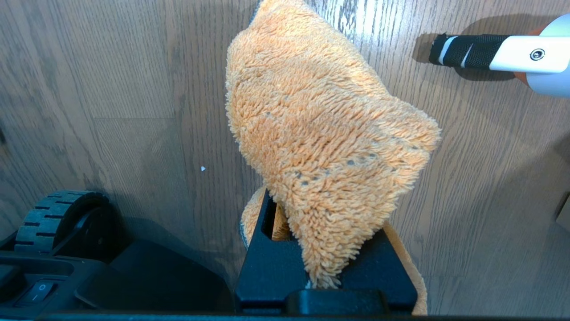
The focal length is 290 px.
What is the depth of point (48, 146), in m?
0.445
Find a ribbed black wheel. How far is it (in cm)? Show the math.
Location: (50, 221)
Endpoints: (41, 200), (68, 233)
Size in pixels = sqrt((68 - 41)^2 + (233 - 200)^2) = 43 px
Physical size: about 6.0 cm
Distance from the camera = focal length * physical size / size in pixels = 290 * 6.0 / 43 = 40.5 cm
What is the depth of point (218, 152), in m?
0.439
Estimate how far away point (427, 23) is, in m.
0.360
